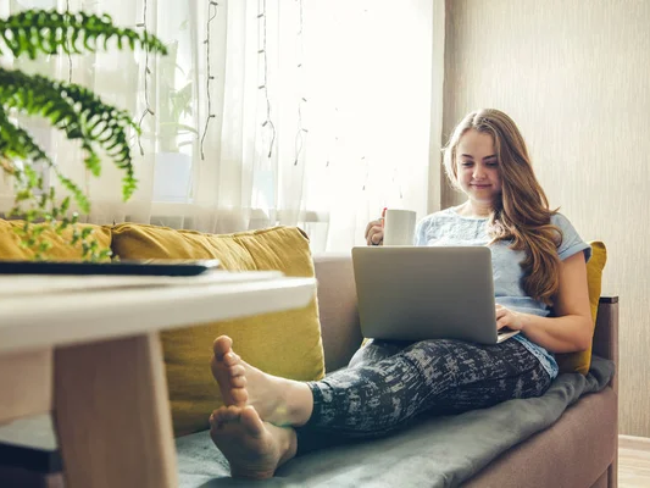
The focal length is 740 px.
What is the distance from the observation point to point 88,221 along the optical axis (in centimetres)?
154

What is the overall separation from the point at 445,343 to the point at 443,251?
0.61 ft

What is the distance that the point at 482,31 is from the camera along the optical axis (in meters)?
3.16

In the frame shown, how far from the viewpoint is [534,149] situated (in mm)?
3018

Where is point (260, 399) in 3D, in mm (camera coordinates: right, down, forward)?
(-95, 227, 1087)

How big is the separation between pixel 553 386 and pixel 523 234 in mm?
380

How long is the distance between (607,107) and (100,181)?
81.1 inches

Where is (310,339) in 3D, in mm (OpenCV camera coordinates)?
(-32, 206, 1602)

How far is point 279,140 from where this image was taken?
2166 millimetres

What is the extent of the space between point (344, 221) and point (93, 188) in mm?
1184

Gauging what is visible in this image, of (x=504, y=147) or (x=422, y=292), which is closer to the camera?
(x=422, y=292)

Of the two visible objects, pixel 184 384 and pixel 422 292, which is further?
pixel 422 292

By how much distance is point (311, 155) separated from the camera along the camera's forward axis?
2.36 metres

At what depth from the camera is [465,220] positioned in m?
2.10

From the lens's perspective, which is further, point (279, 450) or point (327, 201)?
point (327, 201)

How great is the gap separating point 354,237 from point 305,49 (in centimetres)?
67

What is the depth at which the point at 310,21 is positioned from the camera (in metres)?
2.32

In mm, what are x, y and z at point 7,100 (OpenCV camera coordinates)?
(-292, -132, 681)

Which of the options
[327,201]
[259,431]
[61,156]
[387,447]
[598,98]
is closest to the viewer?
[259,431]

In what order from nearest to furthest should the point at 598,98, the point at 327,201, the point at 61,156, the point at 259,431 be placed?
the point at 259,431, the point at 61,156, the point at 327,201, the point at 598,98

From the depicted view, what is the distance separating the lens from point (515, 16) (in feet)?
10.1

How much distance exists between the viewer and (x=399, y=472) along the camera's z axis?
3.53ft

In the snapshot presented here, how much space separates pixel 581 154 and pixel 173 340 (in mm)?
2112
